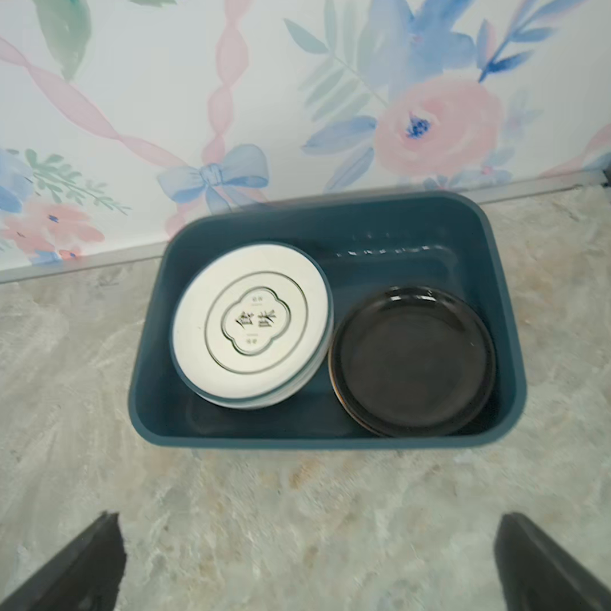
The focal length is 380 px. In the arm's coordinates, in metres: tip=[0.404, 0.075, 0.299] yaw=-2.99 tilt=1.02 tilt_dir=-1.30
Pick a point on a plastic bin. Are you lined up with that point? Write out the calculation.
Plastic bin: pixel (320, 443)
Spot straight below the gripper: (362, 556)
Error right in the picture ≈ -0.024 m
Error up in the picture ≈ 0.073 m
Picture right, in the arm's axes = (cos(yaw), sin(yaw)) = (cos(-2.99), sin(-2.99)) = (-0.989, -0.151)
Picture up, in the arm's axes = (-sin(yaw), cos(yaw)) = (0.151, -0.989)
Move = error right × picture right + error up × picture up = -0.024 × (-0.989, -0.151) + 0.073 × (0.151, -0.989) = (0.035, -0.069) m
Goal = tip + move = (0.404, 0.075) + (0.035, -0.069) = (0.439, 0.006) m
Length of the move = √(0.035² + (-0.069)²) = 0.077 m
Lined up (within 0.02 m)? 0.077 ≥ 0.02, so no
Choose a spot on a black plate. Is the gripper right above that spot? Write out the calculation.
Black plate: pixel (411, 363)
Spot straight below the gripper: (362, 556)
Error right in the picture ≈ 0.061 m
Error up in the picture ≈ 0.149 m
Picture right, in the arm's axes = (cos(yaw), sin(yaw)) = (cos(-2.99), sin(-2.99)) = (-0.989, -0.151)
Picture up, in the arm's axes = (-sin(yaw), cos(yaw)) = (0.151, -0.989)
Move = error right × picture right + error up × picture up = 0.061 × (-0.989, -0.151) + 0.149 × (0.151, -0.989) = (-0.038, -0.157) m
Goal = tip + move = (0.404, 0.075) + (-0.038, -0.157) = (0.366, -0.082) m
Length of the move = √((-0.038)² + (-0.157)²) = 0.162 m
Lined up (within 0.02 m)? 0.162 ≥ 0.02, so no
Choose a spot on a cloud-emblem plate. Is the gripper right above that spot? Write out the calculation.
Cloud-emblem plate: pixel (251, 324)
Spot straight below the gripper: (362, 556)
Error right in the picture ≈ -0.104 m
Error up in the picture ≈ 0.209 m
Picture right, in the arm's axes = (cos(yaw), sin(yaw)) = (cos(-2.99), sin(-2.99)) = (-0.989, -0.151)
Picture up, in the arm's axes = (-sin(yaw), cos(yaw)) = (0.151, -0.989)
Move = error right × picture right + error up × picture up = -0.104 × (-0.989, -0.151) + 0.209 × (0.151, -0.989) = (0.134, -0.191) m
Goal = tip + move = (0.404, 0.075) + (0.134, -0.191) = (0.538, -0.116) m
Length of the move = √(0.134² + (-0.191)²) = 0.233 m
Lined up (within 0.02 m)? 0.233 ≥ 0.02, so no
